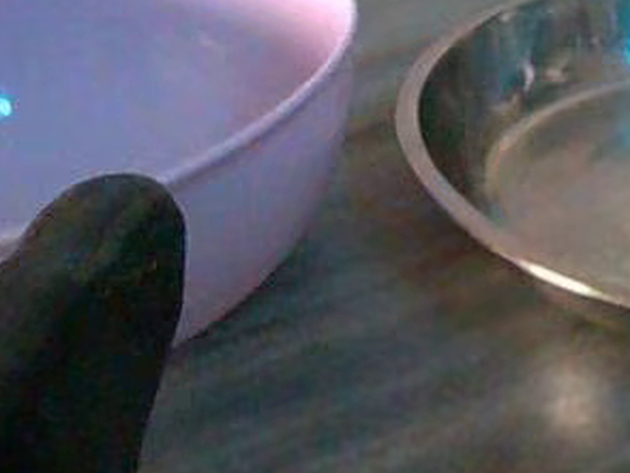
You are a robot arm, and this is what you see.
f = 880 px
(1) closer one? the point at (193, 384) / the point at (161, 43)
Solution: the point at (193, 384)
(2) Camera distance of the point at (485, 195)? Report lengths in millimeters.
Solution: approx. 205 mm
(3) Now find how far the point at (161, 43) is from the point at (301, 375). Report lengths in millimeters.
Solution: approx. 96 mm
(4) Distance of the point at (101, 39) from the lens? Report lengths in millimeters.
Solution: approx. 229 mm
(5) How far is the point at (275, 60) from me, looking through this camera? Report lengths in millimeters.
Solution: approx. 204 mm
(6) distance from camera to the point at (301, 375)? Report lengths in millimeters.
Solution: approx. 182 mm
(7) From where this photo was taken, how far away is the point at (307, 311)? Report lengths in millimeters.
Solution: approx. 196 mm
